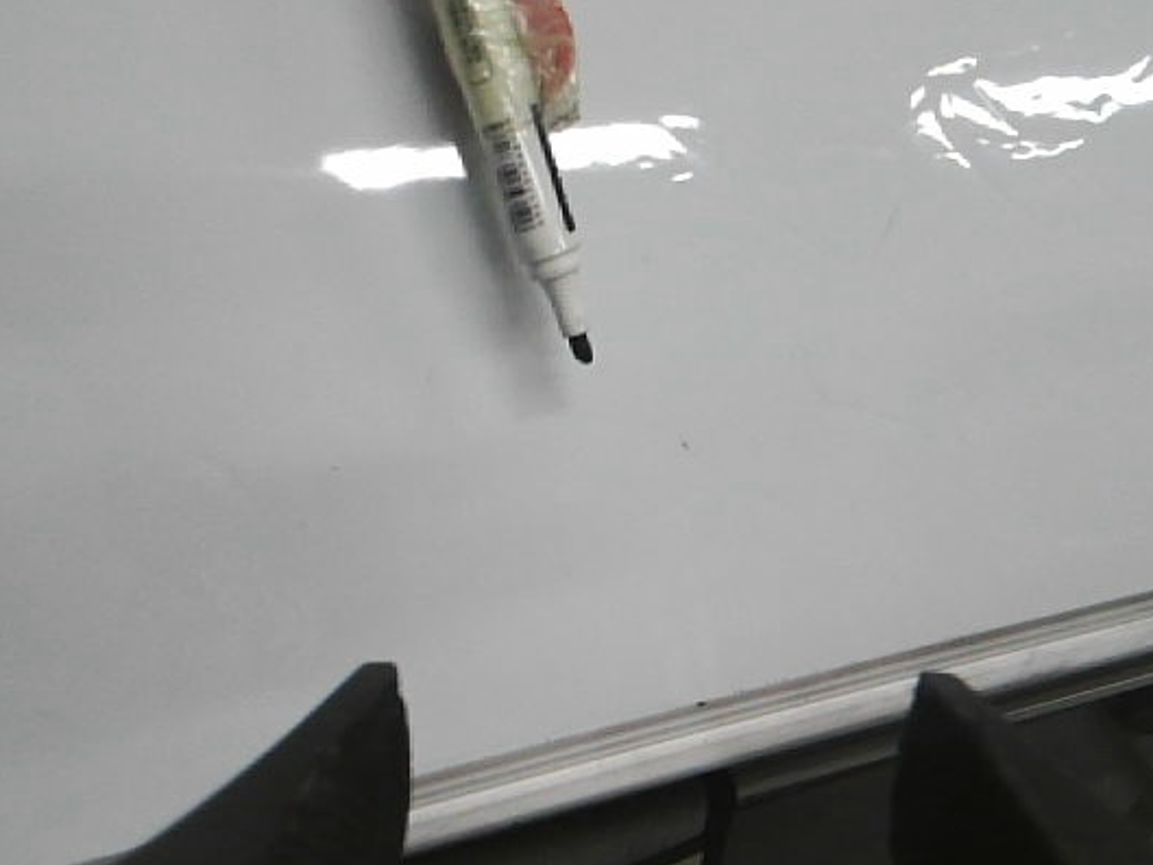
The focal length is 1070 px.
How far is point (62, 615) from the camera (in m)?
0.245
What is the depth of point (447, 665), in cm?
27.7
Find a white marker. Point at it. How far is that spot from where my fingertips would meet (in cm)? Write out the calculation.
Where the fingertips would meet: pixel (655, 743), depth ≈ 11.6 cm
White marker: pixel (491, 66), depth ≈ 22.9 cm
Ahead = object depth − fingertip depth = 22.9 − 11.6 = 11.3 cm
Right of the fingertips ≈ -3.5 cm
Down from the fingertips ≈ -11.2 cm
Distance = √(ahead² + right² + down²) = √(11.3² + (-3.5)² + (-11.2)²) = 16.3 cm
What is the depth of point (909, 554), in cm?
31.6
